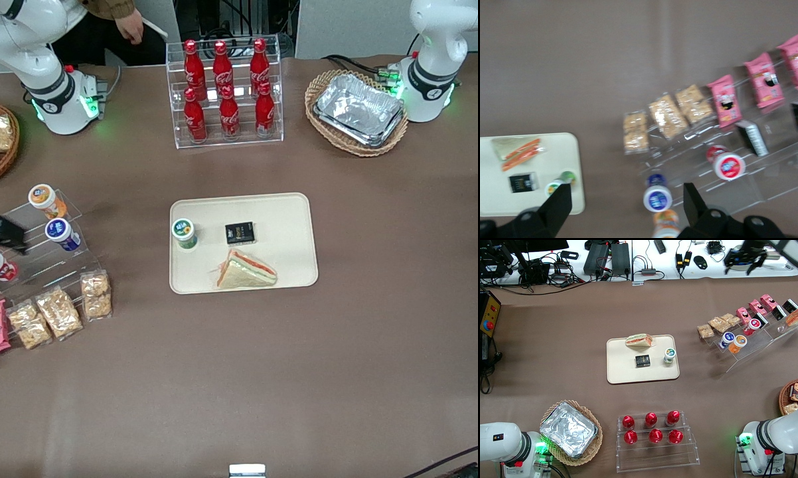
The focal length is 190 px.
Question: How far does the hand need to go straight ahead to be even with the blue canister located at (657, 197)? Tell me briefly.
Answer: Around 23.4 cm to go.

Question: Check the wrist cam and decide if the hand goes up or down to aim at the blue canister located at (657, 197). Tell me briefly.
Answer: Shift down.

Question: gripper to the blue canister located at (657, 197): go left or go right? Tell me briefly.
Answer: That's right.

